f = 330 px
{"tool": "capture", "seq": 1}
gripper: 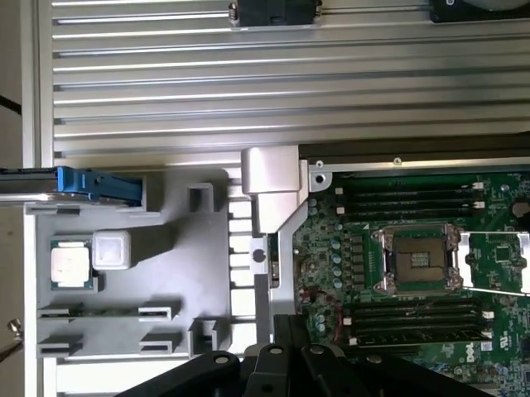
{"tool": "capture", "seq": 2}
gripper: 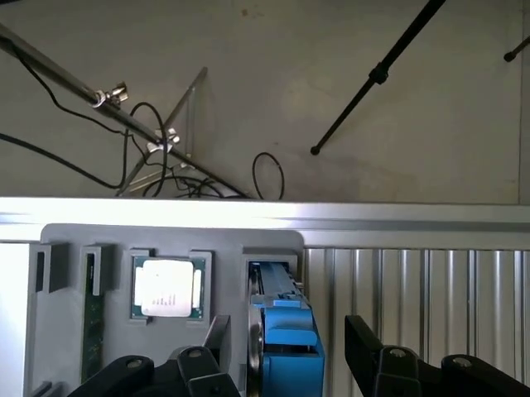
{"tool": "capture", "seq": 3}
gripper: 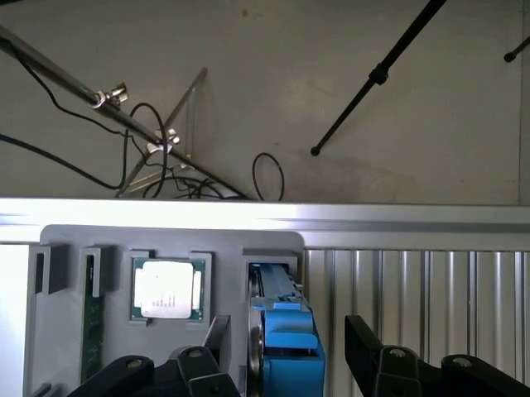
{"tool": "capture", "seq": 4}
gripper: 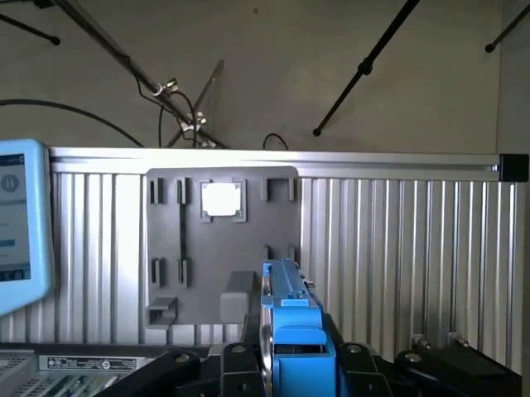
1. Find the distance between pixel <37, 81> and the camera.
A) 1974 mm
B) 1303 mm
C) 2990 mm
B
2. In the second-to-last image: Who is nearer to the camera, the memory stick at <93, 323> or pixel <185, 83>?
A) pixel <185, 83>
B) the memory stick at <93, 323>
B
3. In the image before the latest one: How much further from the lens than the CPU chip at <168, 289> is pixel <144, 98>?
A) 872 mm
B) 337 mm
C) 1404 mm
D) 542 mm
A
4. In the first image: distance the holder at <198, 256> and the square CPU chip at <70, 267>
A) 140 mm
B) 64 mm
A
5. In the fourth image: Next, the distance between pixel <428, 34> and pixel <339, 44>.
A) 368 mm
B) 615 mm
A
